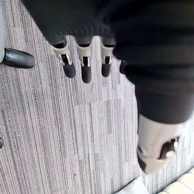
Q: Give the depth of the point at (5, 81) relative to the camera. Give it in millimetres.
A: Approximately 494 millimetres
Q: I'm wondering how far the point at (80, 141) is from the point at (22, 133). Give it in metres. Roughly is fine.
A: Approximately 0.28 metres
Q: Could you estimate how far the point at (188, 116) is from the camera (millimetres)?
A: Approximately 64 millimetres
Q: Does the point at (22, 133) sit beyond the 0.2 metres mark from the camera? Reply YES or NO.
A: YES
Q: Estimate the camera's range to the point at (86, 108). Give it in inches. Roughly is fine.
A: Approximately 26 inches
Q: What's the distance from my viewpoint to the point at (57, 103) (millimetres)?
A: Approximately 588 millimetres
